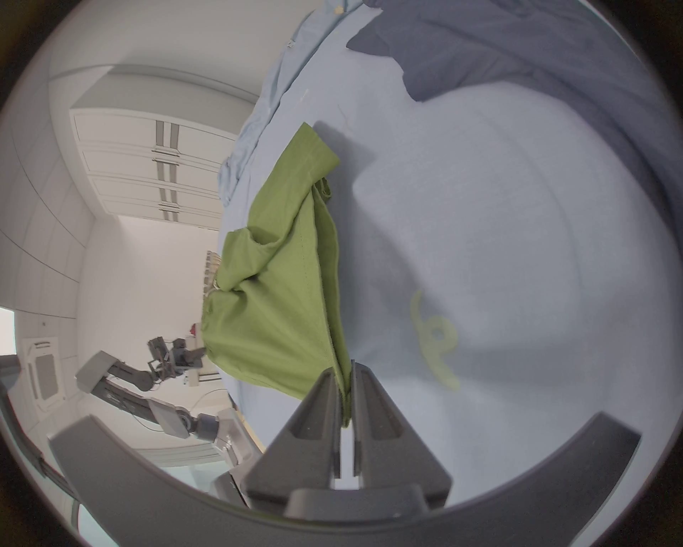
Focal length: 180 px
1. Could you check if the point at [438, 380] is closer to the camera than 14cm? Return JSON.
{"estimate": true}
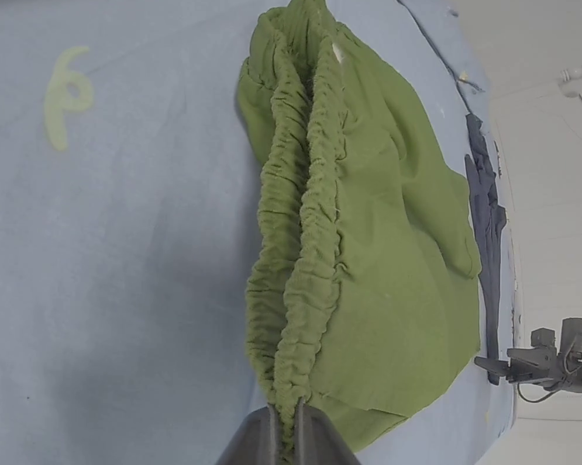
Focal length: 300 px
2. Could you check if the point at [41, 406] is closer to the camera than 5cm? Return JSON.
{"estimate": false}
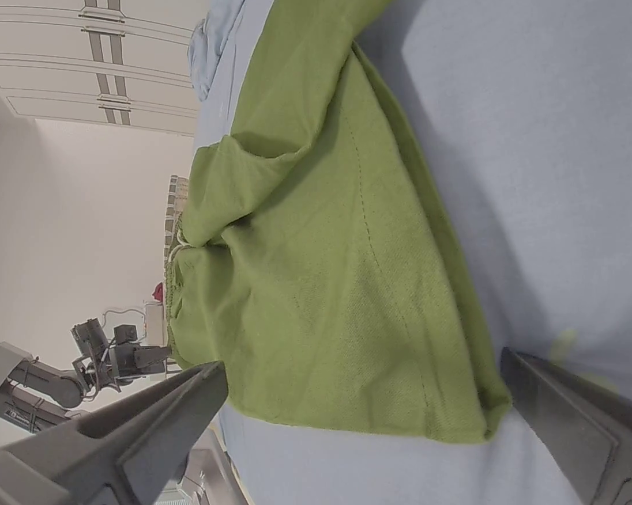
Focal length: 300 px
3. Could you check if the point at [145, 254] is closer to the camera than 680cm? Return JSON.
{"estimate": true}
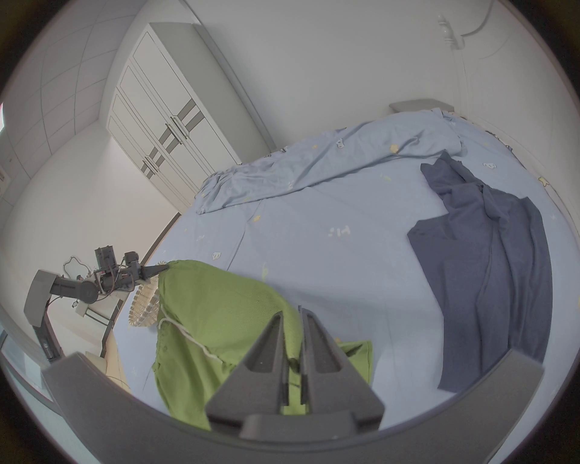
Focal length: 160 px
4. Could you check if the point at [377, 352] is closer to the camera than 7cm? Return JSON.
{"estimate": false}
